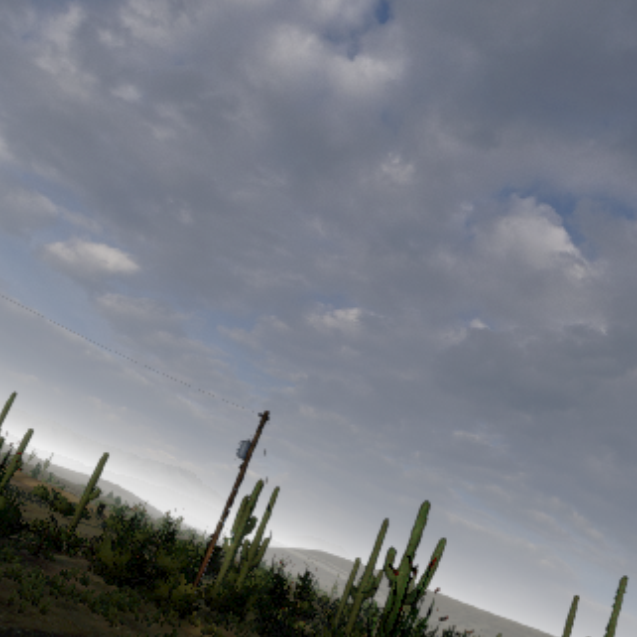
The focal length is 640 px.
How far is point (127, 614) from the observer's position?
1828cm

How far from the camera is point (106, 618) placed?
1654 cm

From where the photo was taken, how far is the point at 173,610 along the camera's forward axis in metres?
20.3

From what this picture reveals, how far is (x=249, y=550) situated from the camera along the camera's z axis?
34.7 meters

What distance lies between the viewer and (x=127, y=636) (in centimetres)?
1468

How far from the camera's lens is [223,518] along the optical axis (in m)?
22.3

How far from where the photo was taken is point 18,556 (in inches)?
734

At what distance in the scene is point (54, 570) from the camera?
20111mm
